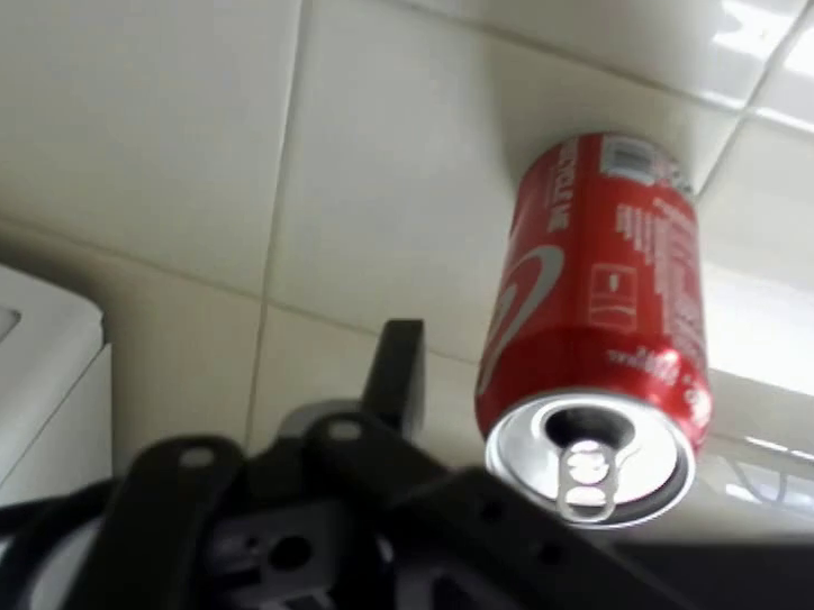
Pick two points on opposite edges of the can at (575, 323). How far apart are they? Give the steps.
Actual size ≈ 5.9 cm
Endpoints: (496, 306), (704, 352)
Size in the image = √((704 - 496)² + (352 - 306)²) = 213 px
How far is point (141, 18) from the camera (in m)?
0.29
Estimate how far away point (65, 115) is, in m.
0.32
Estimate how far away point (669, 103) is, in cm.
28.0
